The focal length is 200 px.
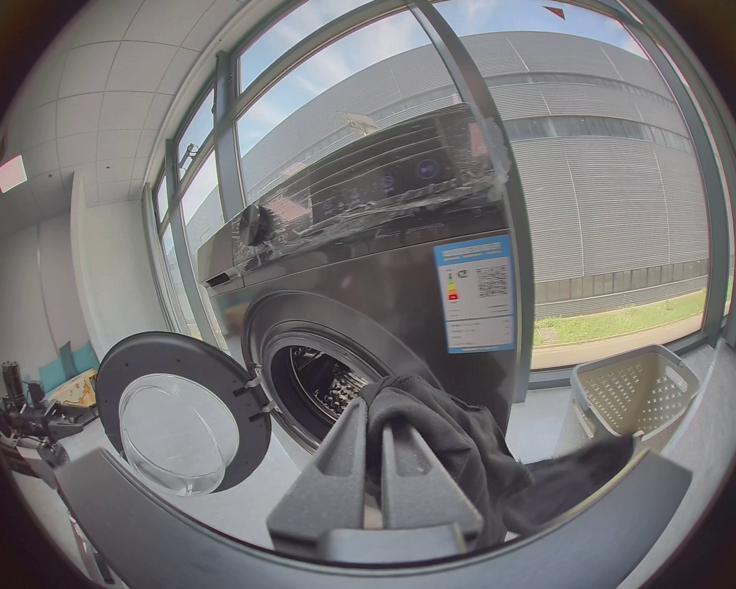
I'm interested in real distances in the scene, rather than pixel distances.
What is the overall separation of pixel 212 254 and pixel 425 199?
41.7 cm

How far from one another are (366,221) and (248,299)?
0.861 feet

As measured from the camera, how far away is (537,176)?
0.512 m

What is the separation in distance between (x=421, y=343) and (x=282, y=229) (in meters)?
0.215

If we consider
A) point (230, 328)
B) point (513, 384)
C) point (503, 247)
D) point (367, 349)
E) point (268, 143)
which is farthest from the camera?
point (268, 143)

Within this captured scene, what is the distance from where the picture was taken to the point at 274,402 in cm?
42.7

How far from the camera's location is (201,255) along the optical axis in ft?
1.235

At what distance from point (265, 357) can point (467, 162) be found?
1.437 feet

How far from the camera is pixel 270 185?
107.3 cm

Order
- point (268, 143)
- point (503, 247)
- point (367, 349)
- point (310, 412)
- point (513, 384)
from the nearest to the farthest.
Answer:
point (503, 247), point (513, 384), point (367, 349), point (310, 412), point (268, 143)

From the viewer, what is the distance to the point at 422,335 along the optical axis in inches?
7.97

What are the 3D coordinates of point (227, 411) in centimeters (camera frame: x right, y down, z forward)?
(-32.4, 26.9, 35.2)

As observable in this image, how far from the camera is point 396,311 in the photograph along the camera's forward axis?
20.7cm

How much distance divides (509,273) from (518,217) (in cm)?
54.8

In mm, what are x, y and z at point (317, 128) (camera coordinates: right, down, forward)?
(-272, -882, 852)

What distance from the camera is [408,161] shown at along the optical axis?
155 millimetres

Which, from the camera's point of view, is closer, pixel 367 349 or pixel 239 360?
pixel 367 349

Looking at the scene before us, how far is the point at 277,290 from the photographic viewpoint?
0.906ft

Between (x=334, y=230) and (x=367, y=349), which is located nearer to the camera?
(x=334, y=230)

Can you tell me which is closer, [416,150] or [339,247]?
[416,150]

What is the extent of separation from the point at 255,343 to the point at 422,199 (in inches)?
15.60

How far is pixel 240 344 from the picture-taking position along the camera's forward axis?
0.397m

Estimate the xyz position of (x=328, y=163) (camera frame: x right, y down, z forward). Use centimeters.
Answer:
(-4.4, -14.3, 19.3)
